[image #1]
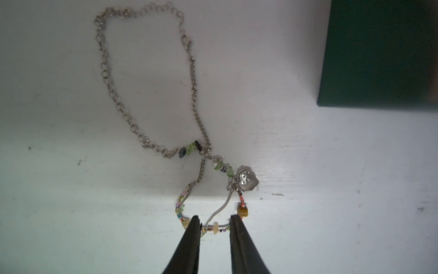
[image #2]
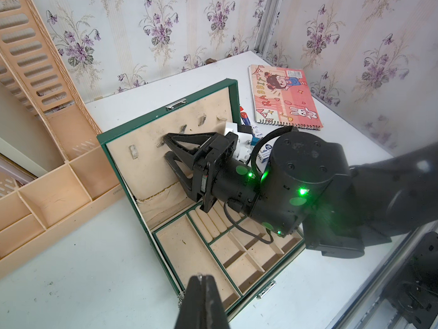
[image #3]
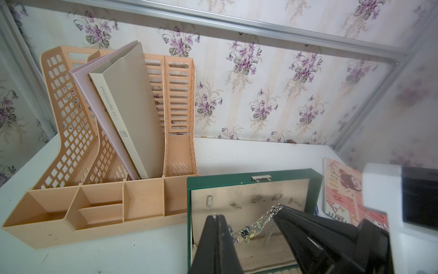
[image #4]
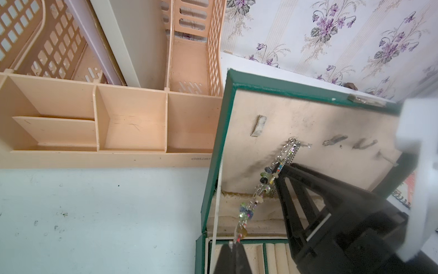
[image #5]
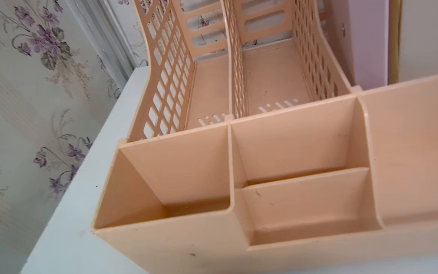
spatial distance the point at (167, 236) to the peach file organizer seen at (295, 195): 8.7 cm
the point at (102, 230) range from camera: 13.8 cm
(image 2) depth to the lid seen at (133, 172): 30.7 cm
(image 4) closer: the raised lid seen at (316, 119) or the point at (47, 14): the raised lid seen at (316, 119)
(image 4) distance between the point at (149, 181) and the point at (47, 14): 25.3 cm
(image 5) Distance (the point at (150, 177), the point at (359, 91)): 15.9 cm
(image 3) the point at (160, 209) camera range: 36.0 cm
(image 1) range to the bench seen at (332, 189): 12.6 cm
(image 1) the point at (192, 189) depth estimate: 12.7 cm
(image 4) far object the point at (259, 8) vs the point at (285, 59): the point at (285, 59)
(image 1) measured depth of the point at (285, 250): 13.8 cm
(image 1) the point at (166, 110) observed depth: 11.5 cm
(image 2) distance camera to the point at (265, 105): 65.2 cm
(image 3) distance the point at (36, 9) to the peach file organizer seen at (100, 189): 48.5 cm
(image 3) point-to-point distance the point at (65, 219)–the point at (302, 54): 73.8 cm
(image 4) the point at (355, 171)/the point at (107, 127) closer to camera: the point at (355, 171)
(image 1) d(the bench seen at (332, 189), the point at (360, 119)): 5.5 cm
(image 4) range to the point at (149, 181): 28.4 cm
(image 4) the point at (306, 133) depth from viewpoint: 17.1 cm
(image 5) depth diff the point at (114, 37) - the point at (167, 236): 33.3 cm
